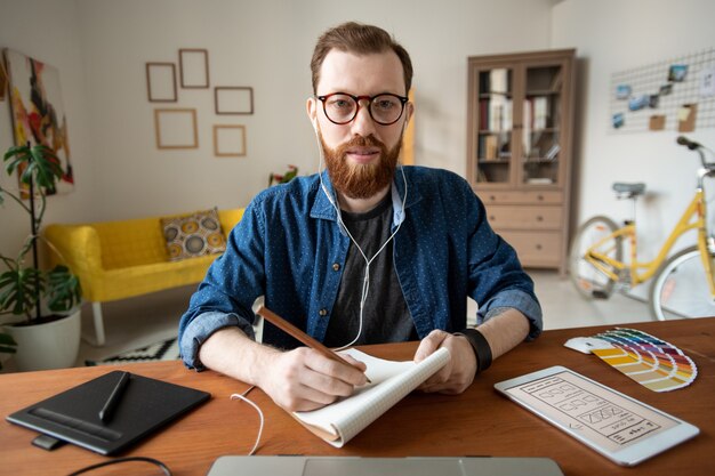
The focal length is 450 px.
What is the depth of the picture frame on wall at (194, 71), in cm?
434.8
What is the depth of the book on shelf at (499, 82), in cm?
435.9
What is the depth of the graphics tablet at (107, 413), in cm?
68.6
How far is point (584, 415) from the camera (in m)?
0.648
